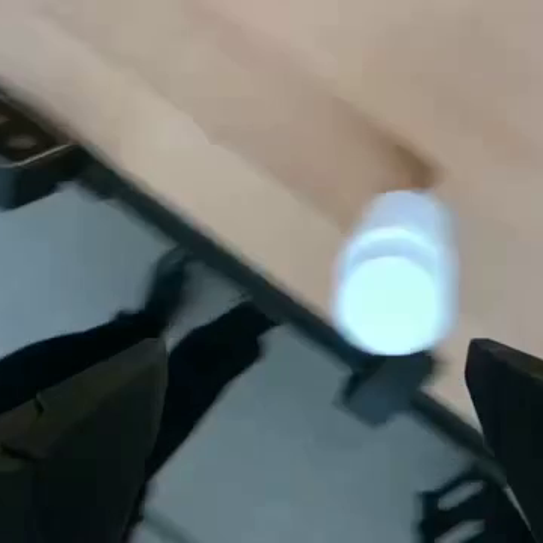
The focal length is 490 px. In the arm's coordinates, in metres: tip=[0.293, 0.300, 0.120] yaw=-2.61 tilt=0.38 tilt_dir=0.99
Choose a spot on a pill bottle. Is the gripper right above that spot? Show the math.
Pill bottle: pixel (394, 275)
Where the gripper would land: (360, 250)
Gap right in the image ≈ 0.012 m
Gap up in the image ≈ -0.003 m
Image right, in the arm's axes = (cos(yaw), sin(yaw)) = (cos(-2.61), sin(-2.61)) = (-0.862, -0.507)
Image up, in the arm's axes = (-sin(yaw), cos(yaw)) = (0.507, -0.862)
Move = gap right × image right + gap up × image up = 0.012 × (-0.862, -0.507) + (-0.003) × (0.507, -0.862) = (-0.012, -0.003) m
Goal = tip + move = (0.293, 0.300) + (-0.012, -0.003) = (0.281, 0.297) m
Length of the move = √((-0.012)² + (-0.003)²) = 0.012 m
Lined up (within 0.02 m)? 0.012 < 0.02, so yes
